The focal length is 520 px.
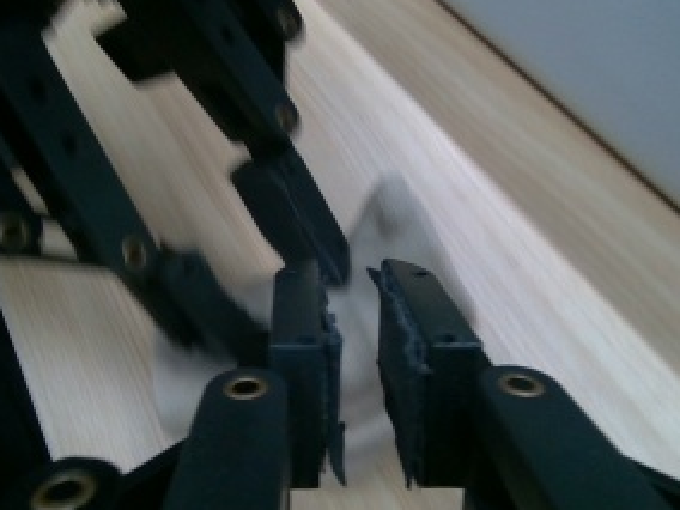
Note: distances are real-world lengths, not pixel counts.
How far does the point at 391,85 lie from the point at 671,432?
0.158 m

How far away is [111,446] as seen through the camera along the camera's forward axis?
15.0cm

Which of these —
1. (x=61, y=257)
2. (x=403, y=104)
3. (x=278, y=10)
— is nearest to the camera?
(x=61, y=257)

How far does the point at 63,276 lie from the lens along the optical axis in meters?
0.177

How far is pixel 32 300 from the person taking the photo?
0.565 feet

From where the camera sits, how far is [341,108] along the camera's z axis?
0.214 meters

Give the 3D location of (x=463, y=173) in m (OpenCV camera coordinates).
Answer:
(0.046, -0.030, 0.199)

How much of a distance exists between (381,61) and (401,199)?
0.073 metres

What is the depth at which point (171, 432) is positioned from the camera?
0.146m

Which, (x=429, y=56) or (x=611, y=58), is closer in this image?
(x=611, y=58)

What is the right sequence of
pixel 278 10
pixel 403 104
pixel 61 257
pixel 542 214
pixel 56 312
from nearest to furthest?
pixel 61 257
pixel 278 10
pixel 56 312
pixel 542 214
pixel 403 104

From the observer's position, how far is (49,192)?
0.087 m

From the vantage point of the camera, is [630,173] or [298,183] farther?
[630,173]

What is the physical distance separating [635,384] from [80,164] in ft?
0.538

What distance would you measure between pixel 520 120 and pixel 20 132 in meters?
0.184

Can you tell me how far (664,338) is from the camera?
170 millimetres

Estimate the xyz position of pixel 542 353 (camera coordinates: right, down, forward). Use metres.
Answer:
(0.063, 0.031, 0.167)

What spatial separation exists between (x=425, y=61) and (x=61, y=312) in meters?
0.176

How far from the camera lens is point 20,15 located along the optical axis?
0.247ft

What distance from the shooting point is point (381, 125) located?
21.0cm

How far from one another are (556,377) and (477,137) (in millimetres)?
95

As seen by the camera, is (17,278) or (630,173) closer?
(17,278)

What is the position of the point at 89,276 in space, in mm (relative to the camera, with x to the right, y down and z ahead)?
(-88, 8, 177)
